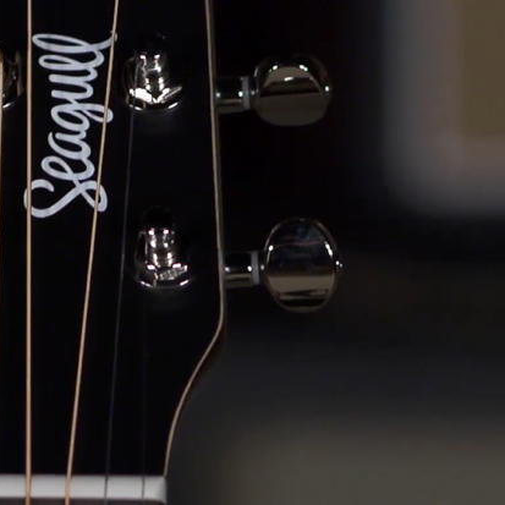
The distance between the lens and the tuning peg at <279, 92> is 32.9 centimeters.
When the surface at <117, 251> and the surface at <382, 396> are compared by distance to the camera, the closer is the surface at <117, 251>.
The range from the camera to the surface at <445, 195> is 42.9 centimeters.
